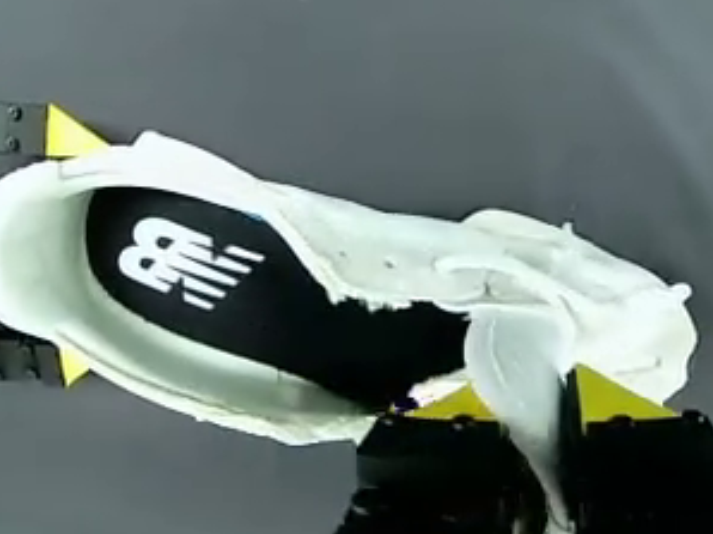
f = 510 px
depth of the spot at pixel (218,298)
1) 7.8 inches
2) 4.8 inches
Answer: 1
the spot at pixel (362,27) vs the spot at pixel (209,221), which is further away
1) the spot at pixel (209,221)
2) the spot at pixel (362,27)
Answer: 2
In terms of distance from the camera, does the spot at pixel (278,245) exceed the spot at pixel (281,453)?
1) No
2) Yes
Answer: 1
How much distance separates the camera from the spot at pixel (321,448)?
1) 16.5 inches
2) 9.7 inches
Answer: 2
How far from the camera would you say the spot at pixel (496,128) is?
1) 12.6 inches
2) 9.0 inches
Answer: 2
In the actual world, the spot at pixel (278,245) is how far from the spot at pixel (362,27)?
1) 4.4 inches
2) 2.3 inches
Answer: 1
